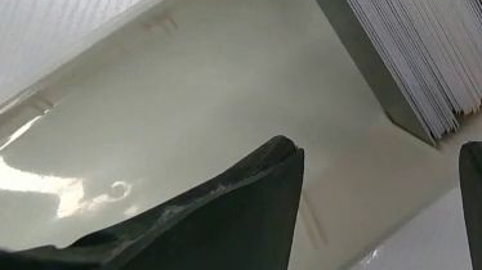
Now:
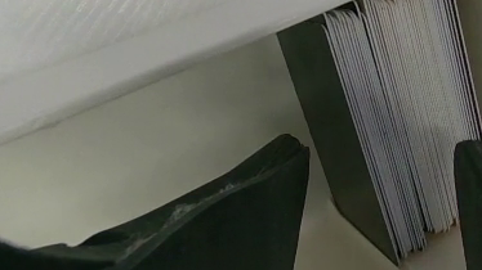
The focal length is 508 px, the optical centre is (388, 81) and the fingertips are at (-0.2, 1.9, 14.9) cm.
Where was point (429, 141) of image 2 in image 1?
[440, 34]
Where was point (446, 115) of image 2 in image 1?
[450, 5]
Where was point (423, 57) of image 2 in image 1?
out of view
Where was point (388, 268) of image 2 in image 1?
[426, 149]
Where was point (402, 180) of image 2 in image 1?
[422, 72]
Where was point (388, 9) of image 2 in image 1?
out of view
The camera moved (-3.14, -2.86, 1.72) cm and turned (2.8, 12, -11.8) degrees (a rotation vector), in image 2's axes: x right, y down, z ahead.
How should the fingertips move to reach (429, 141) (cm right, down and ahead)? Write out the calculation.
Same point in image 1: (440, 34)
Lens distortion: small
Corrected for the turn = (440, 34) rotated by (-2.8, -12, 11.8) degrees = (340, 60)
Parallax in x = 340 - 429 = -89 px
Pixels from centre = 340 - 388 = -48 px
Depth = (focal length * move right - pixels from centre * move ahead) / parallax = (508 * (-3.14) - (-48) * 1.72) / (-89) = (-1595.12 - (-82.56)) / (-89) = -1512.56 / (-89) = 17.0 cm
Right of the camera = (x - centre x) * depth / focal length = (429 - 388) * 17.0 / 508 = 1.4 cm
Down from the camera = (y - centre y) * depth / focal length = (141 - 81) * 17.0 / 508 = 2.0 cm
From the fingertips = (right, down, depth) - fingertips = (1.4, 2.0, 17.0) - (-0.2, 1.9, 14.9) = (1.6, 0.1, 2.1) cm
Would the fingertips close on that exact spot? maybe
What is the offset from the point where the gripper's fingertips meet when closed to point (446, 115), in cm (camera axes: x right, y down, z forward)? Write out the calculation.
Same point in image 1: (450, 5)
Lens distortion: small
Corrected for the turn = (450, 5) rotated by (-2.8, -12, 11.8) degrees = (355, 34)
Parallax in x = 355 - 446 = -91 px
Pixels from centre = 355 - 388 = -33 px
Depth = (focal length * move right - pixels from centre * move ahead) / parallax = (508 * (-3.14) - (-33) * 1.72) / (-91) = (-1595.12 - (-56.76)) / (-91) = -1538.36 / (-91) = 16.9 cm
Right of the camera = (x - centre x) * depth / focal length = (446 - 388) * 16.9 / 508 = 1.9 cm
Down from the camera = (y - centre y) * depth / focal length = (115 - 81) * 16.9 / 508 = 1.1 cm
From the fingertips = (right, down, depth) - fingertips = (1.9, 1.1, 16.9) - (-0.2, 1.9, 14.9) = (2.1, -0.8, 2.0) cm
Would the fingertips close on that exact spot? no
